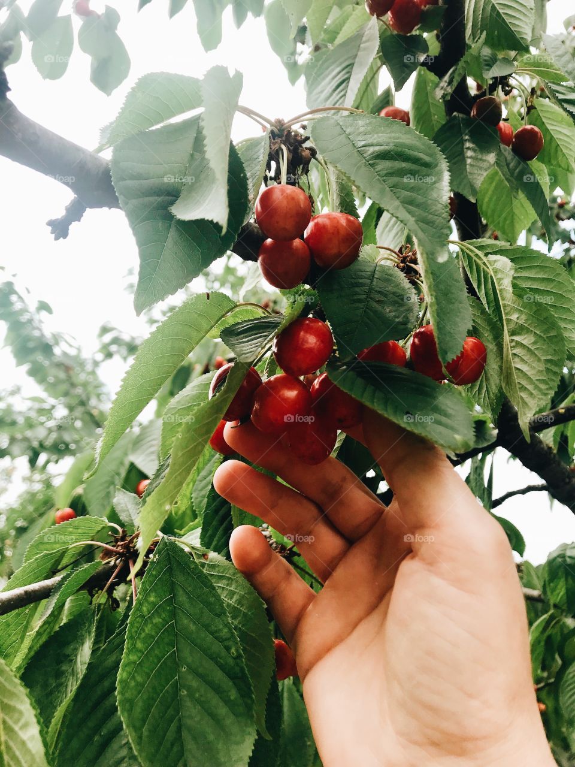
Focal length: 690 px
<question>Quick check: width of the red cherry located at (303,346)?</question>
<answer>0.9 in</answer>
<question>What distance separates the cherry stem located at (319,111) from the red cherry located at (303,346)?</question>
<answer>4.1 in</answer>
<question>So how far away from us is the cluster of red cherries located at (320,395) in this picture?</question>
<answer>10.2 in</answer>
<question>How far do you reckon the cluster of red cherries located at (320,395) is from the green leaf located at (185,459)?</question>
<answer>2.4 in</answer>
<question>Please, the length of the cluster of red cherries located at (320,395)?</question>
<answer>4.1 in</answer>
